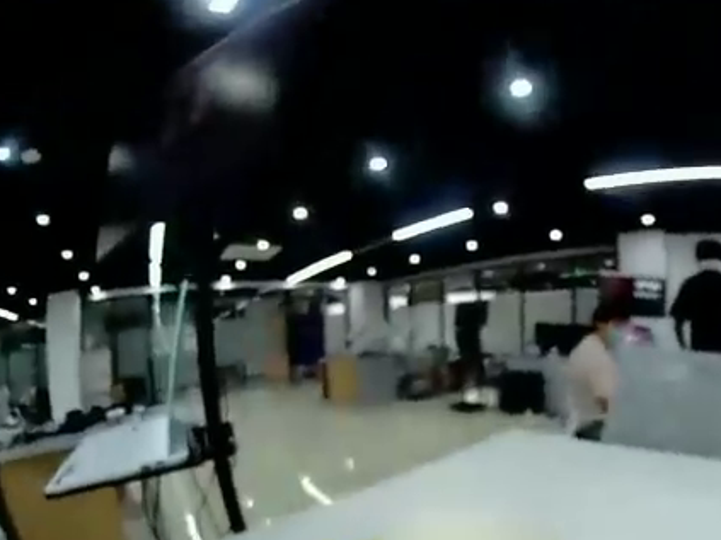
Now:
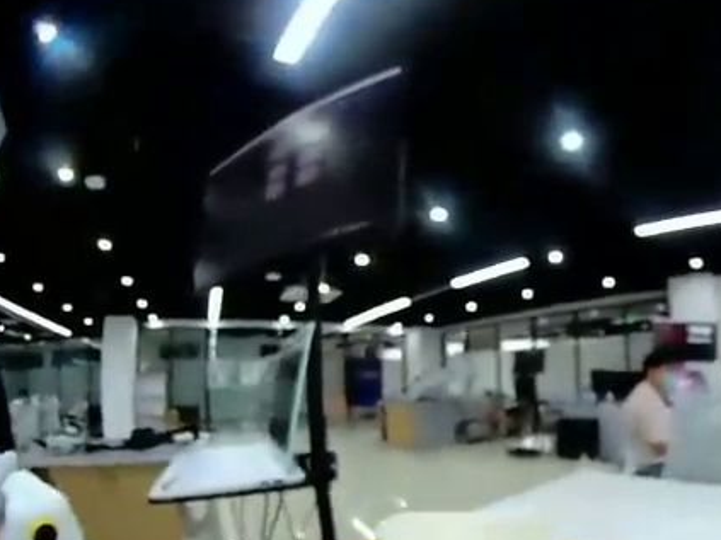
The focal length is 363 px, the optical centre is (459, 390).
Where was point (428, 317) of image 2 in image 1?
[371, 271]
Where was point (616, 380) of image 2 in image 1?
[561, 334]
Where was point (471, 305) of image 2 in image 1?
[414, 258]
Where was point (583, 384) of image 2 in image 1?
[528, 336]
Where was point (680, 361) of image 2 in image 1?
[628, 317]
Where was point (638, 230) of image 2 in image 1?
[588, 183]
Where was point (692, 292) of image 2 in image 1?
[642, 247]
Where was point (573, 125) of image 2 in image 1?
[523, 70]
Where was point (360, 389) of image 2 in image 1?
[302, 346]
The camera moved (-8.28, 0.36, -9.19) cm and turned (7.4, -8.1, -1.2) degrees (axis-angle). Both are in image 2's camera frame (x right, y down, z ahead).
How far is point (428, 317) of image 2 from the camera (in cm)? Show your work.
Match in image 1: (371, 271)
Lens distortion: too large to triangulate
Depth ≈ 574.0 cm
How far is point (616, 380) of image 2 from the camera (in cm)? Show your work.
Match in image 1: (561, 334)
Lens distortion: too large to triangulate
Depth ≈ 461.0 cm
